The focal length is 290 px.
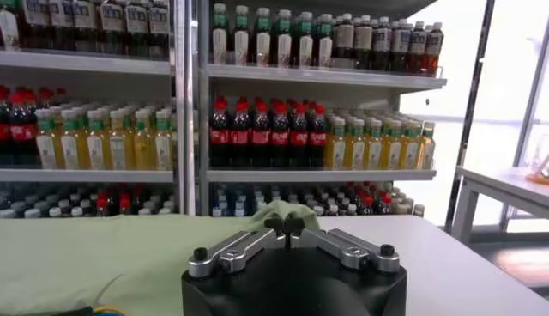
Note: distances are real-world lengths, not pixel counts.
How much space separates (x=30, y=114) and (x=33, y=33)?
9.78 inches

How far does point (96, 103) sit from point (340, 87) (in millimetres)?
1044

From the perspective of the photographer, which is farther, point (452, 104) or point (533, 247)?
point (533, 247)

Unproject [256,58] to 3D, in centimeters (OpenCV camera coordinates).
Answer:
(-7.3, -35.6, 98.8)

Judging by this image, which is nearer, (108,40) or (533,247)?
(108,40)

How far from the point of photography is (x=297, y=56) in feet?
3.32

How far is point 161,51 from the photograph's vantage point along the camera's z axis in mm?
942

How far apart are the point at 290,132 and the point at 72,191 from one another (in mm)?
897

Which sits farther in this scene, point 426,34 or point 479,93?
point 479,93

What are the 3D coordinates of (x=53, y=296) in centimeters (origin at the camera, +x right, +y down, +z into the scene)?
(-22.3, 13.4, 28.1)

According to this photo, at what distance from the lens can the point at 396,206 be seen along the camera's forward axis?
3.683 ft

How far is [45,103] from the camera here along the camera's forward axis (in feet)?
3.18

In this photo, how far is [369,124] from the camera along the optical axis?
106.2cm

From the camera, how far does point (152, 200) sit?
3.608ft

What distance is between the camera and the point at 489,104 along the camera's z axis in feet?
5.80

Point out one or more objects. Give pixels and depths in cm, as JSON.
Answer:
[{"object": "shirt", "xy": [94, 252], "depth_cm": 36.2}]

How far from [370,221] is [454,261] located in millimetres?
140

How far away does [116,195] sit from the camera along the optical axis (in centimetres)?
106.0
